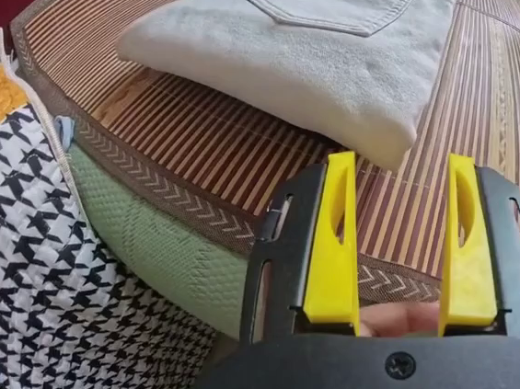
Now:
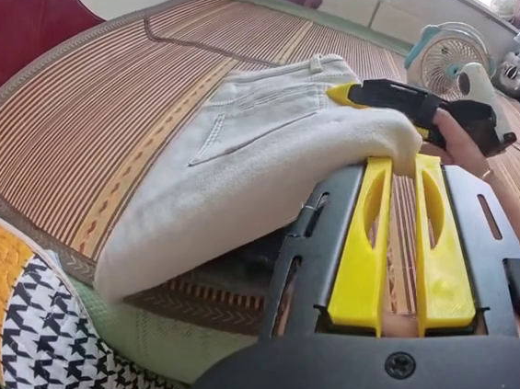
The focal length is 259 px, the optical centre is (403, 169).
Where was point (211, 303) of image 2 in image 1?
[227, 208]
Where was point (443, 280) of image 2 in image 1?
moved
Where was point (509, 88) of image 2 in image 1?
out of view
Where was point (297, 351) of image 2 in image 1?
on the gripper
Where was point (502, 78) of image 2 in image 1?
out of view
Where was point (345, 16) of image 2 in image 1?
out of view
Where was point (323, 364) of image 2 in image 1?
on the gripper
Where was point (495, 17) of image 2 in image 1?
out of view
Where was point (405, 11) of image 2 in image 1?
out of view
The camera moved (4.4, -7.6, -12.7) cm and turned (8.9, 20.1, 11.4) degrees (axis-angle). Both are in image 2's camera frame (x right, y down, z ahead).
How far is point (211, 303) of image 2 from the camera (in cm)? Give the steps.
In image 1: (227, 208)
Lens distortion: too large to triangulate
Depth by eye ≈ 25.6 cm
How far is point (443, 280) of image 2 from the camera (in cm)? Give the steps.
In image 1: it moved, so can't triangulate
Depth by eye ≈ 7.2 cm
